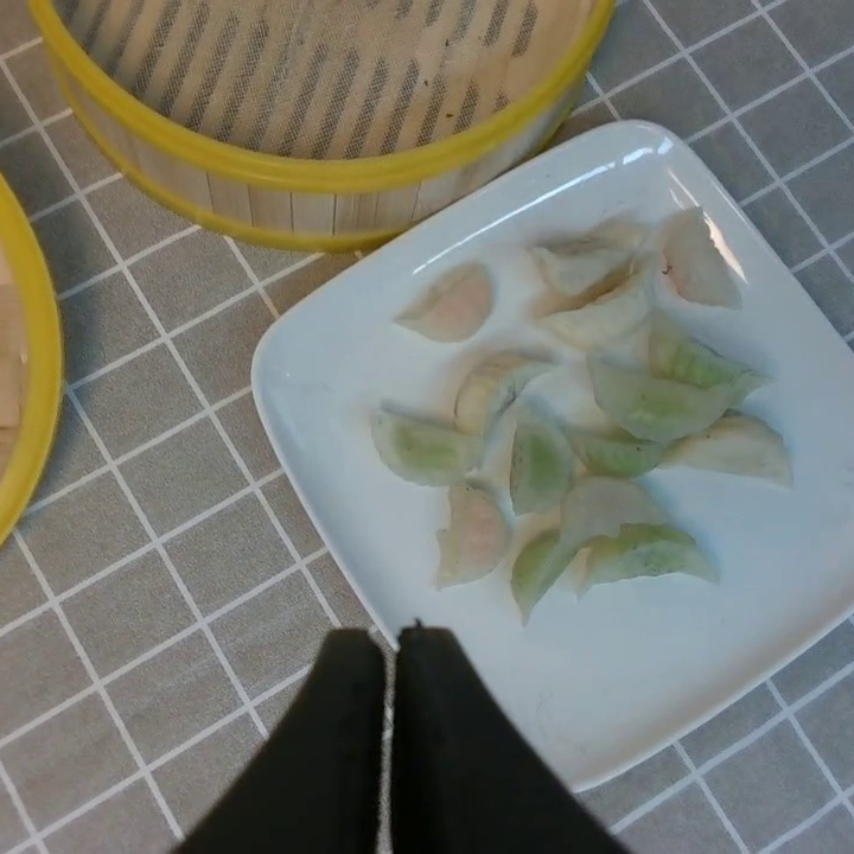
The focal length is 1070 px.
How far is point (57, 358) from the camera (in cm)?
43.4
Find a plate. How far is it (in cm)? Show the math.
Location: (630, 662)
Edge pixels: (419, 225), (760, 681)
Size in the image = √((760 − 419)² + (681 − 225)²) = 569 px
Real size ≈ 24.1 cm
Depth = focal length × real size / size in the image = 1070 × 24.1 / 569 = 45.3 cm
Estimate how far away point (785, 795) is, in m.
0.442
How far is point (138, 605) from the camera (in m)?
0.444
